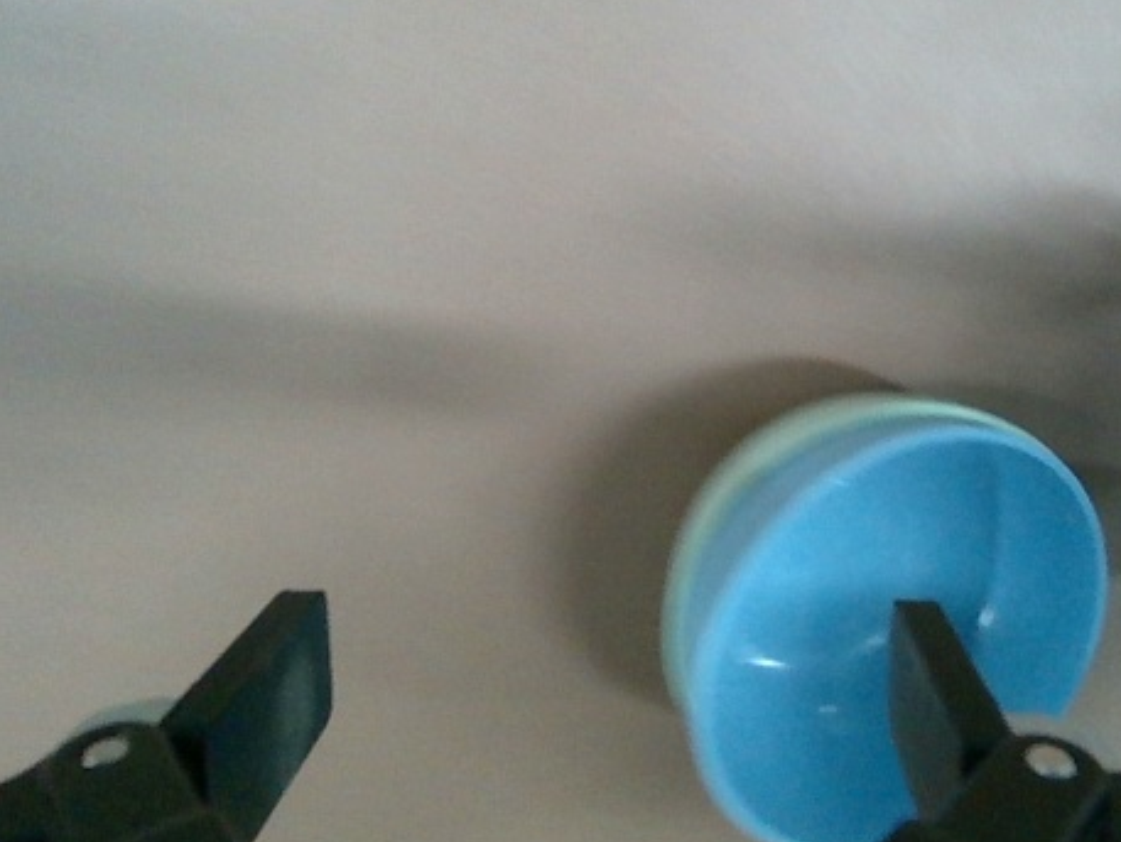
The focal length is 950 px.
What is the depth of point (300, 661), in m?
0.139
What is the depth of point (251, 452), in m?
0.292
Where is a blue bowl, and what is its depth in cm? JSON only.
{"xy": [867, 502], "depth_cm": 31.1}
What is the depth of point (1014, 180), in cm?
30.8
